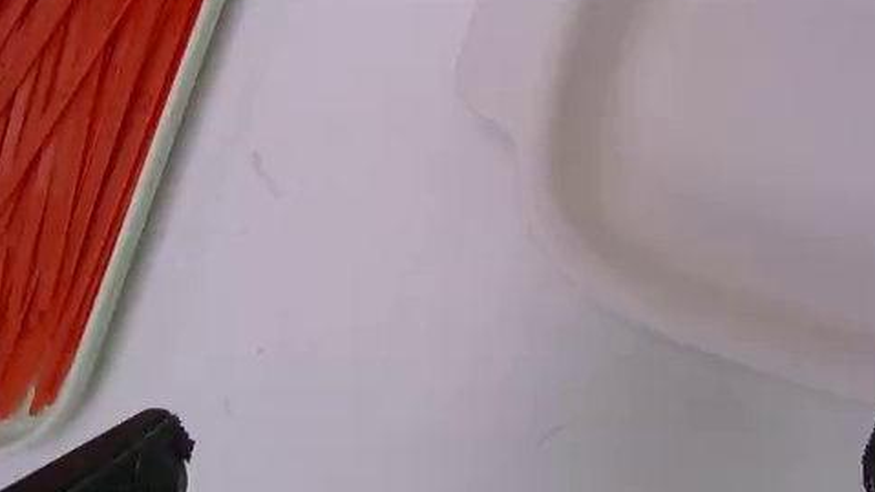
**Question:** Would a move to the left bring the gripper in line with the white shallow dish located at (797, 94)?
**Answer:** No

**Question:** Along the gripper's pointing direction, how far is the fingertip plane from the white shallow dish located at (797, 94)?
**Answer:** 15.3 centimeters

